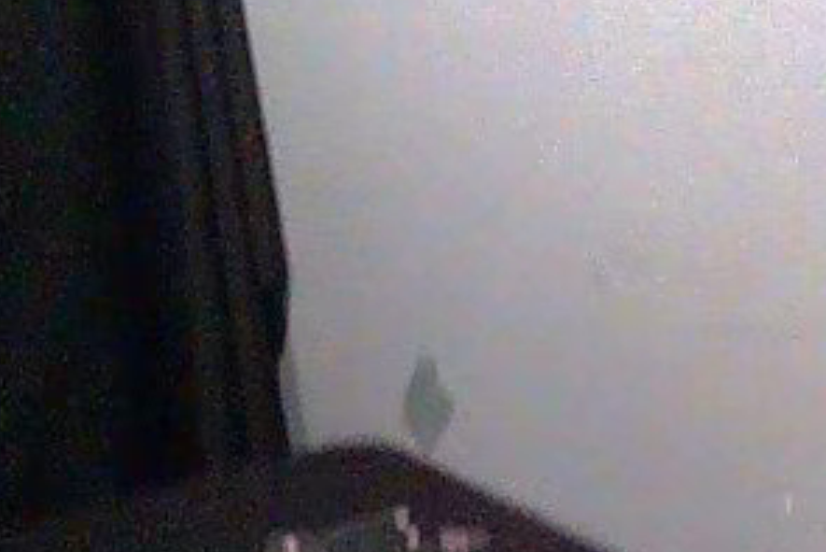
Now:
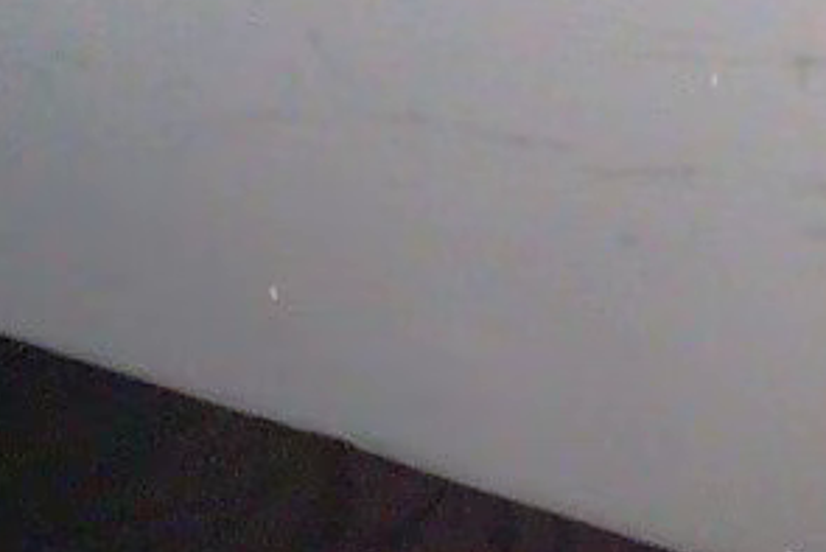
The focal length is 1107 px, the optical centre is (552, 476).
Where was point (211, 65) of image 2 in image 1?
[770, 277]
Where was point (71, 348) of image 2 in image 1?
[562, 522]
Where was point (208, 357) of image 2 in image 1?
out of view
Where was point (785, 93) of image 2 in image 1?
out of view
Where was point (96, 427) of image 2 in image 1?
out of view
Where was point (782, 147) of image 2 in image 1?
out of view
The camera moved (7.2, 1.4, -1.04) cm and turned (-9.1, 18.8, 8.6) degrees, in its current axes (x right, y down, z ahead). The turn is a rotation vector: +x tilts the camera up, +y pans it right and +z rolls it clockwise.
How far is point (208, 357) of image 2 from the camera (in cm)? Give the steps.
Same point in image 1: out of view, so can't triangulate
Depth ≈ 61.8 cm
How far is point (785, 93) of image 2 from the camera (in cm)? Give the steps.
Same point in image 1: out of view, so can't triangulate
Depth ≈ 39.1 cm
